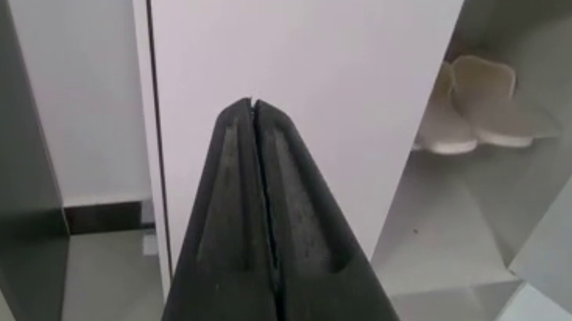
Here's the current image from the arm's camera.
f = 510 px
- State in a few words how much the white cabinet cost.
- can't tell from the photo
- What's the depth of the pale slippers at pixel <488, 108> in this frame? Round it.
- 67 centimeters
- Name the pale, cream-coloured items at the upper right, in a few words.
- a pair of slippers
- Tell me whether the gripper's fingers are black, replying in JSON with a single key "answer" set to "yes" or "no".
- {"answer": "yes"}
